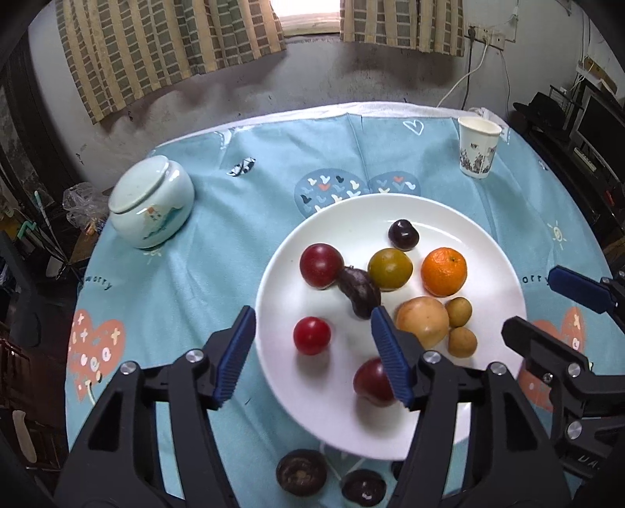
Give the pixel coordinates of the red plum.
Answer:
(321, 264)

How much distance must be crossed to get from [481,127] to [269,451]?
1.496 ft

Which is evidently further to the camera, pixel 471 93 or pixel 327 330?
pixel 471 93

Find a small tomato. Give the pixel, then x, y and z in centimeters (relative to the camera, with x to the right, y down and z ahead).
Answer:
[311, 335], at (-0.1, 6.8, 17.7)

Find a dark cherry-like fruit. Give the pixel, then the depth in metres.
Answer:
(403,235), 0.229 metres

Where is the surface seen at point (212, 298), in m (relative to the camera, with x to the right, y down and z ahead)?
(-0.105, 0.054, 0.234)

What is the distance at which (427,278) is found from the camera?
19.8cm

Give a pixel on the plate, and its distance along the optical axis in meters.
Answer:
(503, 257), 0.190 meters

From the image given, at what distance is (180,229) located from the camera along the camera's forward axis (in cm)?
29.7

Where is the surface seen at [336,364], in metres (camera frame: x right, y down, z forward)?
(0.021, 0.098, 0.186)

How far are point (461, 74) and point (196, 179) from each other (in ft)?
3.554

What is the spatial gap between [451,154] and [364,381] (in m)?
0.364

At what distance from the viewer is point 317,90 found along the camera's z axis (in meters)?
0.794

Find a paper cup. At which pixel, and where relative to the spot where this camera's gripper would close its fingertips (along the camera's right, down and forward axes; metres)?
(477, 148), offset (0.236, -0.176, 0.131)

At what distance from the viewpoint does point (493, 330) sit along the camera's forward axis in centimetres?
17.3

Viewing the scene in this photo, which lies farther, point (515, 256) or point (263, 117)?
point (263, 117)

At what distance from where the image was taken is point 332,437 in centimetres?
13.1

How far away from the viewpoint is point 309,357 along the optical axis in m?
0.190

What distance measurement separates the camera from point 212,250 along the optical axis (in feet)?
0.883

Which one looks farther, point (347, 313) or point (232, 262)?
point (232, 262)

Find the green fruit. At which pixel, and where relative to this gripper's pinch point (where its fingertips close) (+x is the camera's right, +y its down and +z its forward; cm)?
(390, 269), offset (6.7, -1.6, 6.7)

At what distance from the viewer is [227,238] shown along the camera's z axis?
27.7cm

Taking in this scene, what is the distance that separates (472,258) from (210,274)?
0.945 feet
